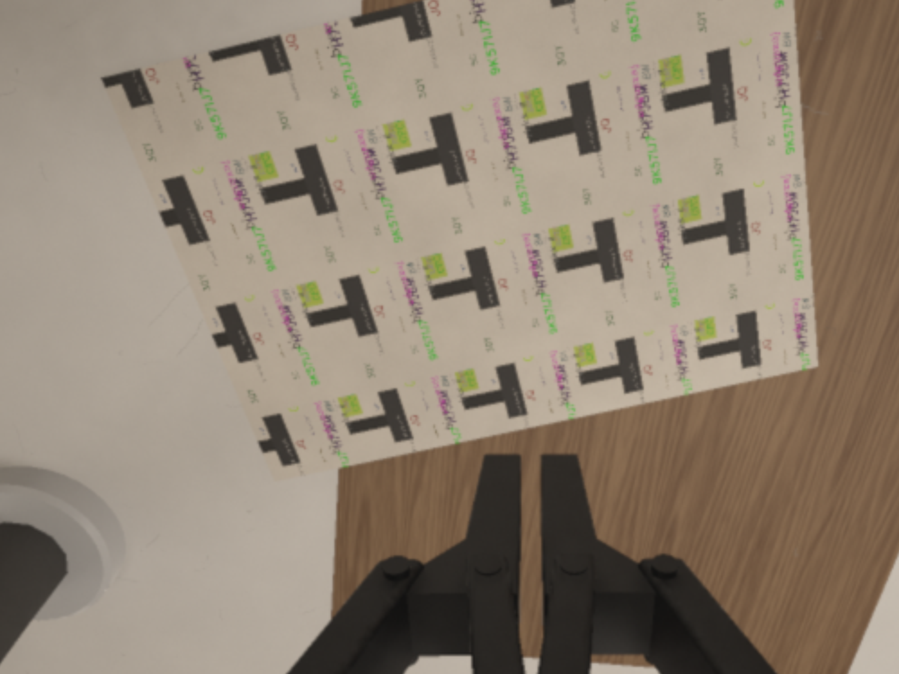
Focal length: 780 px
Tell me how the hand must move, in its own frame, to be at the sheet of paper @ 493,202. (Unit: millimetres) left 17 / up 0 / forward 224
Tell me how the hand must move, in its own frame, to be at point 17,166. (Unit: millimetres) left 230 / up 19 / forward 219
Tell me how the hand must move, in its own frame, to be at point 851,586. (Unit: millimetres) right 194 / down 235 / forward 220
